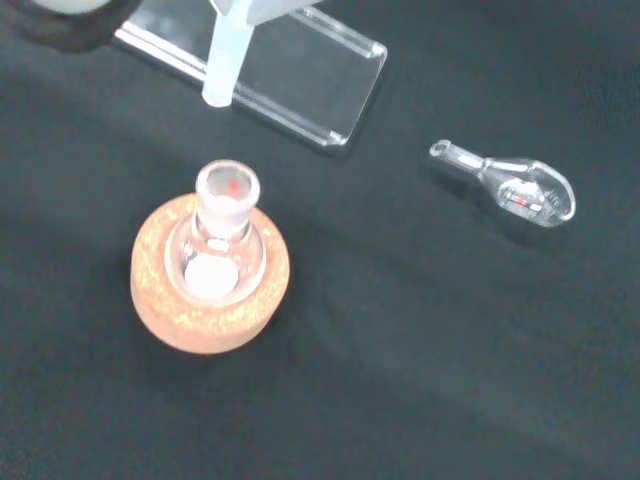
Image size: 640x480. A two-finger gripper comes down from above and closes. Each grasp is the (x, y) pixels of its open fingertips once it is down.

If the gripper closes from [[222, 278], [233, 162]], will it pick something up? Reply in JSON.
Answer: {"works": true}

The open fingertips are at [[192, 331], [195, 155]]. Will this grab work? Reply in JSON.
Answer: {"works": true}

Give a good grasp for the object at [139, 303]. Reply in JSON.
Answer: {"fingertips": [[165, 163], [304, 290]]}

